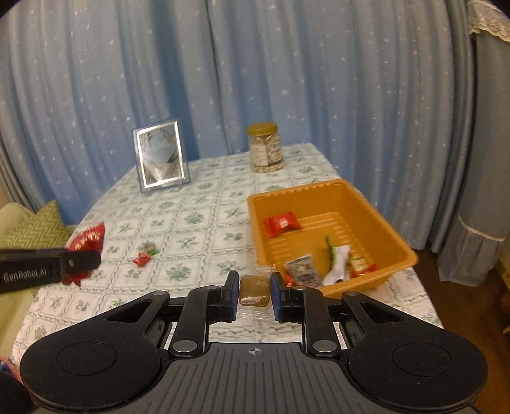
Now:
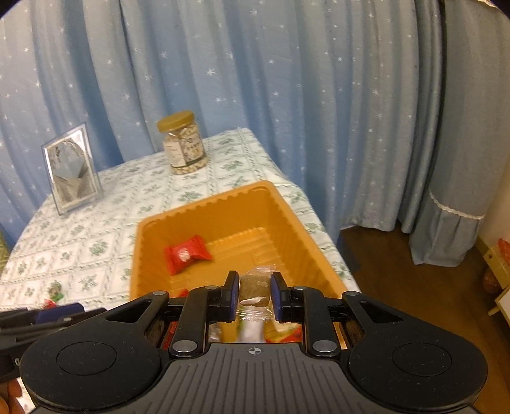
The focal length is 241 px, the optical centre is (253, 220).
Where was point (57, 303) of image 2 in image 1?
[152, 256]
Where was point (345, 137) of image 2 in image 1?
[388, 160]
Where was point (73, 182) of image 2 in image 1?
[161, 165]
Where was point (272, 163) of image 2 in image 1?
[336, 172]
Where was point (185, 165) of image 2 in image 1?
[267, 165]
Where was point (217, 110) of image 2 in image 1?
[287, 125]
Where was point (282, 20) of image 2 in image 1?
[343, 53]
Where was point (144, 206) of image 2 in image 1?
[235, 192]
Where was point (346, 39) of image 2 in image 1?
[395, 74]
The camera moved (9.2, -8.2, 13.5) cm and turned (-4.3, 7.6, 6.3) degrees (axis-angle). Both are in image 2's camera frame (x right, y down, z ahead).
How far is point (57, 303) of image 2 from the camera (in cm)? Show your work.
Same point in image 1: (152, 256)
Lens distortion: too large to triangulate
Depth by eye ~ 30.7 cm
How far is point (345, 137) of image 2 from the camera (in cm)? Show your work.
Same point in image 1: (388, 160)
Lens distortion: too large to triangulate
Depth by eye ~ 92.2 cm
